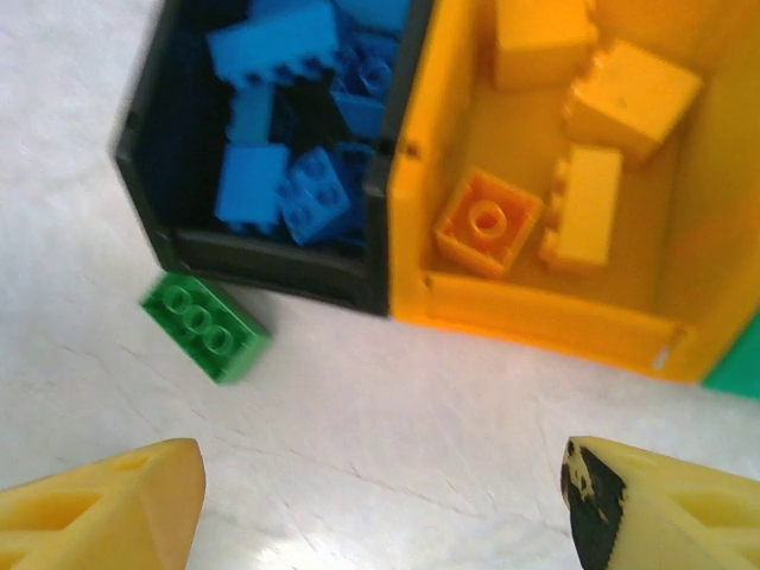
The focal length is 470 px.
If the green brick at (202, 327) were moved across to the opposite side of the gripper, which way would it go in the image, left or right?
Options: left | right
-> right
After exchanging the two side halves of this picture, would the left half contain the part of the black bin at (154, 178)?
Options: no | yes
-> no
